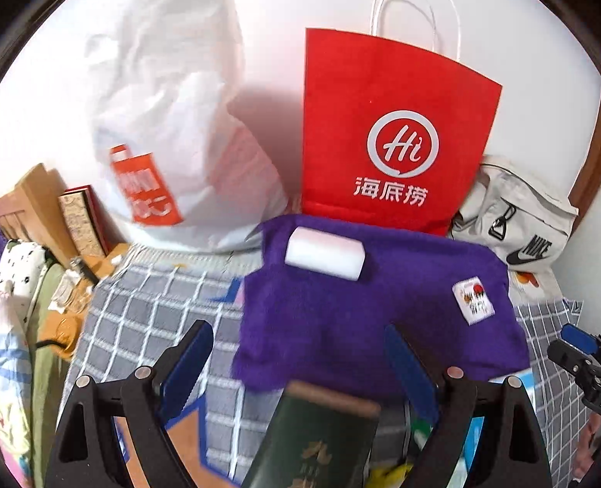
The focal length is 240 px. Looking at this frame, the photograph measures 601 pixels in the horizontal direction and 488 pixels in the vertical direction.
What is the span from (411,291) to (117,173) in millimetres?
376

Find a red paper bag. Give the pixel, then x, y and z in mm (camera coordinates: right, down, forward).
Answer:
(395, 138), at (104, -117, 227)

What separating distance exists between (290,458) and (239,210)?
0.791 ft

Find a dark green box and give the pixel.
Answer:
(314,443)

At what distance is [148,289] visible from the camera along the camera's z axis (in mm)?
259

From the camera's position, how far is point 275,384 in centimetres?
16.5

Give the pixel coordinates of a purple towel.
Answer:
(361, 319)

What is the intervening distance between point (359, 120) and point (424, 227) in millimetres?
179

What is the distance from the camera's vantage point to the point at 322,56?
0.176 m

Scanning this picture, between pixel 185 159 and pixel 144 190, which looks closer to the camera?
pixel 185 159

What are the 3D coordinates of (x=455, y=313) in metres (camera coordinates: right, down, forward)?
(0.207, 0.089, 0.256)

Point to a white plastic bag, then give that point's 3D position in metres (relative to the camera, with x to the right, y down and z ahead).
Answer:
(168, 146), at (-0.111, -0.084, 0.165)

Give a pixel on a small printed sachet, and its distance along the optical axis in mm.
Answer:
(473, 300), 262 mm

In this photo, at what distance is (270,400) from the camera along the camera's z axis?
0.627 feet

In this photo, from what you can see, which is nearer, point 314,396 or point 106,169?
point 314,396

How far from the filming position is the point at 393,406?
0.609 feet

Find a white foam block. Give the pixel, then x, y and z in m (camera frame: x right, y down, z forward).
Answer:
(325,252), at (0.025, 0.009, 0.244)

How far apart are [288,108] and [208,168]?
19.2 centimetres

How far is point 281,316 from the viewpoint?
0.224 metres

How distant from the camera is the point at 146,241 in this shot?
0.297 metres

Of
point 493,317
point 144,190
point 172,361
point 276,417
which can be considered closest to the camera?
point 172,361

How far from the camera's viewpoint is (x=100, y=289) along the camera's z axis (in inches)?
9.45

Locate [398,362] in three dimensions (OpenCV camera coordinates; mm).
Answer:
(43, 51, 88)
